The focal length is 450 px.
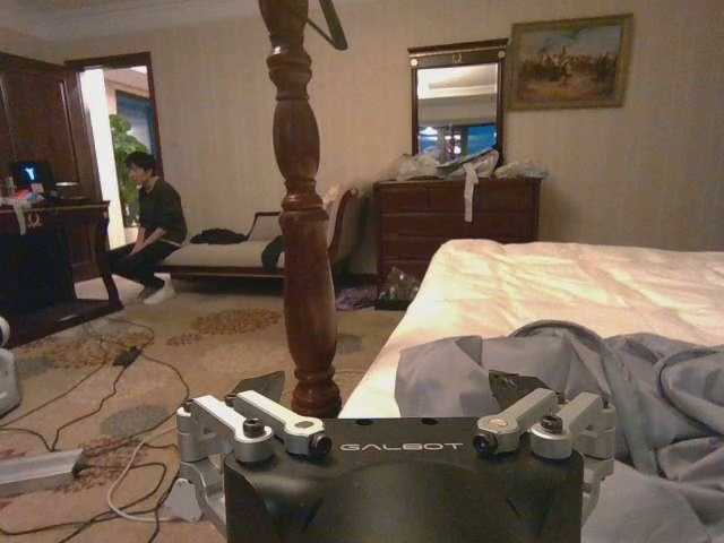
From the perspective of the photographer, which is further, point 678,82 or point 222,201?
point 222,201

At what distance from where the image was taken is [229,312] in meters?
3.19

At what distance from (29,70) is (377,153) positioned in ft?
10.43

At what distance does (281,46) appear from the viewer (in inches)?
28.45

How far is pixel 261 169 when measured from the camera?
4.06 meters

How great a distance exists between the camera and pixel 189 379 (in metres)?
2.11

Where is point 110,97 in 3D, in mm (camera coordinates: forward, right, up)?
(4644, -2670, 1891)

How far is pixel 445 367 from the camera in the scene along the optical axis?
0.39 metres

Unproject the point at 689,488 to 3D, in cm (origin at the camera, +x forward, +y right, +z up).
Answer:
(30.2, 22.3, -14.4)

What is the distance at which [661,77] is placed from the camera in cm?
321.2

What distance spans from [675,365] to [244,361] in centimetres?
213.2

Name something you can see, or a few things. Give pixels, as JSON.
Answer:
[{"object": "shirt", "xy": [635, 373]}]

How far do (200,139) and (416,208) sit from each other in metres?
2.23

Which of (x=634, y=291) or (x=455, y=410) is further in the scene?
(x=634, y=291)

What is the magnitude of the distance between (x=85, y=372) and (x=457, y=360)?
2382 mm

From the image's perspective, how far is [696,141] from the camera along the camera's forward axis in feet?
10.65

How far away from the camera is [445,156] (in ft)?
11.87

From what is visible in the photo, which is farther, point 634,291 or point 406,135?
point 406,135
